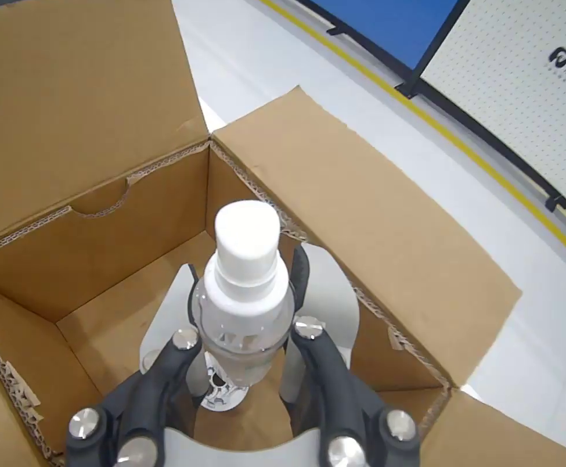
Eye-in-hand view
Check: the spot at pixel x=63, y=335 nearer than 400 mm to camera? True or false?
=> True.
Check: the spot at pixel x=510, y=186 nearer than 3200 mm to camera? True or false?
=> True.
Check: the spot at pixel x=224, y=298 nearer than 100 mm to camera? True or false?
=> True.
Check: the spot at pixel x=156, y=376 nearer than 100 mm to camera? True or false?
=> True.
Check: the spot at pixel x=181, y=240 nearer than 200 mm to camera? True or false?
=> False.
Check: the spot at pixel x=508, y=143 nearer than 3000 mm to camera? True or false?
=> True.
